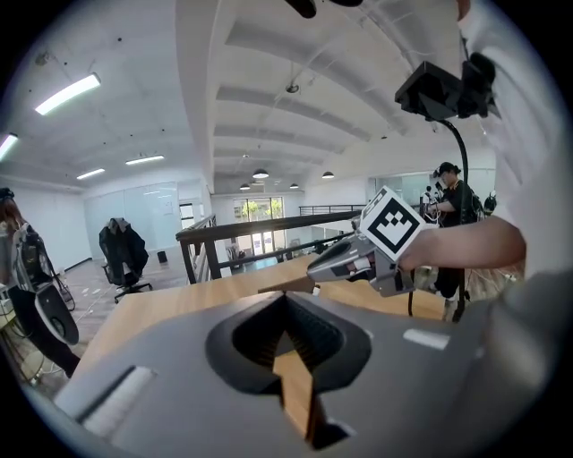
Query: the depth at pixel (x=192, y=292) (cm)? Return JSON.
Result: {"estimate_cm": 51.7}
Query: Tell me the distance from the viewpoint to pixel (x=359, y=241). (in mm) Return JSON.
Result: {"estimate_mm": 193}
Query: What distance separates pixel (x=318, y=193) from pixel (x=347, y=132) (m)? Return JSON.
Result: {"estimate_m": 3.292}
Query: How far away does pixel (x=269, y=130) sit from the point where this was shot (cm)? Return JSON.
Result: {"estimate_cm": 363.2}
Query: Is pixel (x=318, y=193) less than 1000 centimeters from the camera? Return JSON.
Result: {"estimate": true}
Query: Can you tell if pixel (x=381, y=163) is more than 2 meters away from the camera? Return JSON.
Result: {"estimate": true}
